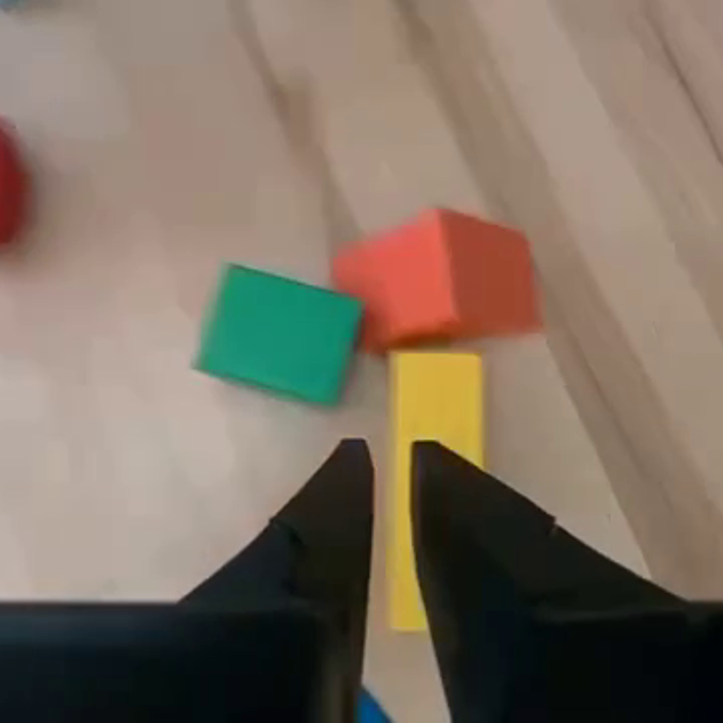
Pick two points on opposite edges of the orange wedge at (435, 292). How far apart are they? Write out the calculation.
True size ≈ 3.4 cm
Endpoints: (426, 212), (442, 341)
Size in the image = √((442 - 426)² + (341 - 212)²) = 130 px
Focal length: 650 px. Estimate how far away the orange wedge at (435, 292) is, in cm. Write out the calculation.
Depth = focal length × true size / size in the image = 650 × 3.4 / 130 = 17.0 cm
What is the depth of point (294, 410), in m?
0.186
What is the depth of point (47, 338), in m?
0.193
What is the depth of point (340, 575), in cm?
6.3
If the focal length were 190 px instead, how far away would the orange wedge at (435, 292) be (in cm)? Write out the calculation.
Depth = focal length × true size / size in the image = 190 × 3.4 / 130 = 5.0 cm
